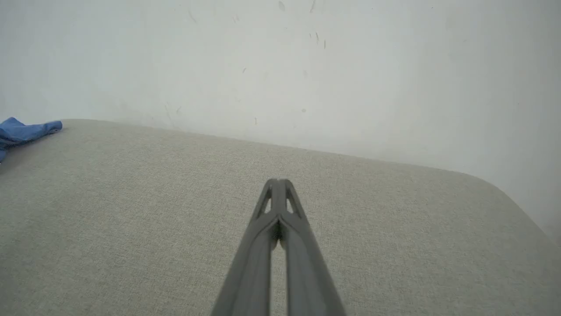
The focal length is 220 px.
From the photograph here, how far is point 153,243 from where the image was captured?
0.244 m

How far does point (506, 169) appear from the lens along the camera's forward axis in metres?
0.516

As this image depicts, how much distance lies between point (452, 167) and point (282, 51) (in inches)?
20.02

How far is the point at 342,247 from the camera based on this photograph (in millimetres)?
260

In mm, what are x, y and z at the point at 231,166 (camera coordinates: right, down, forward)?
(-88, -13, 381)

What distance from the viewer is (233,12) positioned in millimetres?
448

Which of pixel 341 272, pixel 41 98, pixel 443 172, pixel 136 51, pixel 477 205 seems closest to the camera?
pixel 341 272

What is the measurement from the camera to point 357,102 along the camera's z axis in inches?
19.80

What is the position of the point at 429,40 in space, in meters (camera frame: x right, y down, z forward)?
(0.288, -0.258, 0.406)

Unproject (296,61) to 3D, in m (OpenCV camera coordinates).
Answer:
(0.036, -0.251, 0.479)

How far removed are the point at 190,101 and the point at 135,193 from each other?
36.6 cm

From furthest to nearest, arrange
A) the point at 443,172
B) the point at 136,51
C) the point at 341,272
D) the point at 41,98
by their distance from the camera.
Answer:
1. the point at 41,98
2. the point at 136,51
3. the point at 443,172
4. the point at 341,272

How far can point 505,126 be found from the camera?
0.463 meters

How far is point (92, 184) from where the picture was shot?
316 millimetres

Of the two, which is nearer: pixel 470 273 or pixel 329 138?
pixel 470 273

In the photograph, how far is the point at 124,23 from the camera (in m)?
0.503

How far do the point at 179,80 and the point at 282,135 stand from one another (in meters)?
0.307

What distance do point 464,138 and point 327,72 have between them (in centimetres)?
36.0

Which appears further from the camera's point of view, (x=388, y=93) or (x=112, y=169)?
(x=388, y=93)

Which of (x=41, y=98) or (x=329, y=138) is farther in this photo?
(x=41, y=98)

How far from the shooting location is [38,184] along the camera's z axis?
309 mm

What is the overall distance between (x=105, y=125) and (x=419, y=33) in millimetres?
713

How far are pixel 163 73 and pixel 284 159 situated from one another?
418mm
